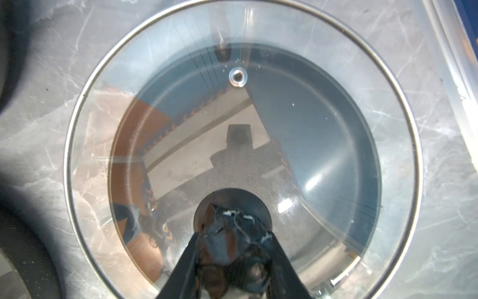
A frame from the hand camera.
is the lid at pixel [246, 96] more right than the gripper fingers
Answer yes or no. Yes.
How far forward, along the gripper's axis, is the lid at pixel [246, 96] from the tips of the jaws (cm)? Approx. 10.2 centimetres.
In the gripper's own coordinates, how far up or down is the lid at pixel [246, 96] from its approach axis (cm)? 5.6 centimetres up.
